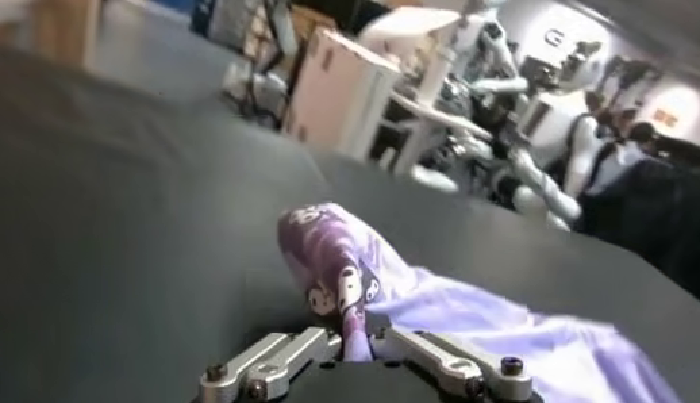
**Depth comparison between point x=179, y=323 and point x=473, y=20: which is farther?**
point x=473, y=20

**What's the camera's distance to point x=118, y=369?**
20 cm

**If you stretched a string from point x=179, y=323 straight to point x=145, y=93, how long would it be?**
40 cm

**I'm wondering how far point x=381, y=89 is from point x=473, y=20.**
187 cm

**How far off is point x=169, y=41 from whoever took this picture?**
480 cm

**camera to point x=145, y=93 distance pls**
54 cm

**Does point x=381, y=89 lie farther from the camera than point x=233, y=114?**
no

